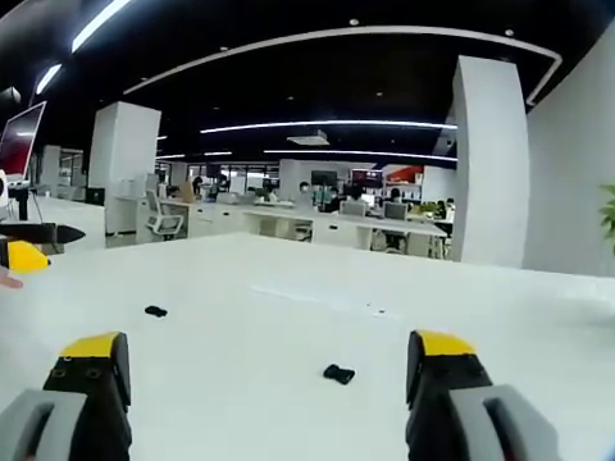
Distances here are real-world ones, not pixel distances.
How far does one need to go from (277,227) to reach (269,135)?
2110 mm

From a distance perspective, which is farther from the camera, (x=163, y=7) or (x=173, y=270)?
(x=163, y=7)

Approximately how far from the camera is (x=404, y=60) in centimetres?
261.4

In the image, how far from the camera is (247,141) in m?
4.46

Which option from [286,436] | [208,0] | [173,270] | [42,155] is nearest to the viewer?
[286,436]

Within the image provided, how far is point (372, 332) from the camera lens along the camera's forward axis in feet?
1.15

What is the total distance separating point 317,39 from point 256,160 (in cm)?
246.8

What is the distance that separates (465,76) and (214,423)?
314.9 cm

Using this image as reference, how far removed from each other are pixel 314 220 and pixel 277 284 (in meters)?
2.00

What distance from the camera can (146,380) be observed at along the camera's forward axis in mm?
186

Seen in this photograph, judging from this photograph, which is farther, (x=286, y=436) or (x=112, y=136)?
(x=112, y=136)

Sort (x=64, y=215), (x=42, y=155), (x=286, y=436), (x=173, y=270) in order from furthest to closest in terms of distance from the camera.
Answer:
(x=42, y=155), (x=64, y=215), (x=173, y=270), (x=286, y=436)

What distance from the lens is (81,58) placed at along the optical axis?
2.06 metres

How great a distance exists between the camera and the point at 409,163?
464.0cm

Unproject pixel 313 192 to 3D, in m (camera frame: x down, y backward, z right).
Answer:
(-0.620, -4.404, 0.100)

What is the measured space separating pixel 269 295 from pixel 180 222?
119.33 inches

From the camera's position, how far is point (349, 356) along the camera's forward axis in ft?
0.93

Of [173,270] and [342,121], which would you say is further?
[342,121]

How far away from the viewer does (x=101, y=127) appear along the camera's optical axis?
3536 mm

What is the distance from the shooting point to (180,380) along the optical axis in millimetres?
200

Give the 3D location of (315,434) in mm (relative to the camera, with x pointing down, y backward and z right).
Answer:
(158, -164, 13)

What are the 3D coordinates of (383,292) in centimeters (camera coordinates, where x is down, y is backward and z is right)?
(12.6, -52.4, 15.7)

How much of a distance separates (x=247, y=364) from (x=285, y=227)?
3014 millimetres
